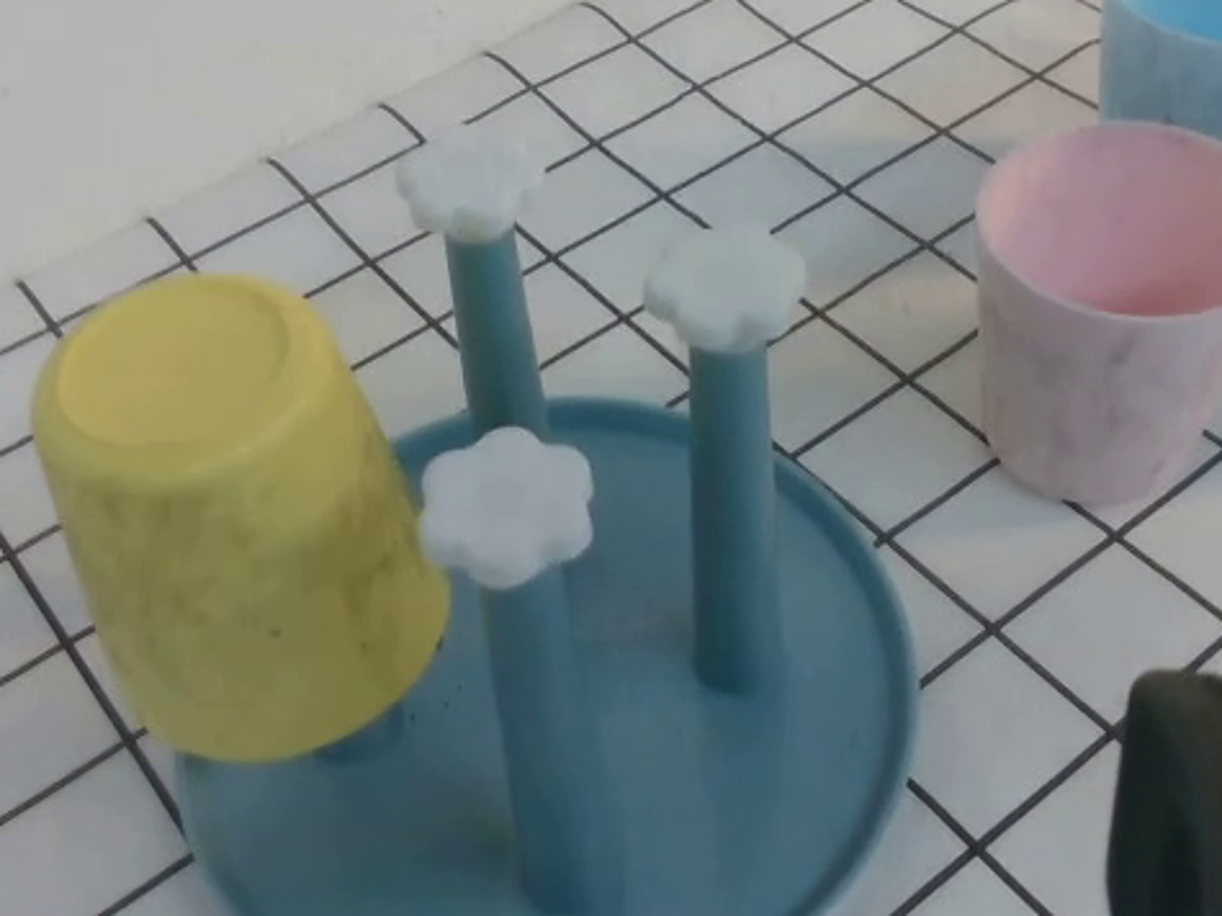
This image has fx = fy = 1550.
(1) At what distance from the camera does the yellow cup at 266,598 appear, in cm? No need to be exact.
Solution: Around 32 centimeters.
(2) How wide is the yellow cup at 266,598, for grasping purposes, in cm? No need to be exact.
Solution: Maybe 7 centimeters.
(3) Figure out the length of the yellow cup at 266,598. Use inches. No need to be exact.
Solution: I'd guess 4 inches.
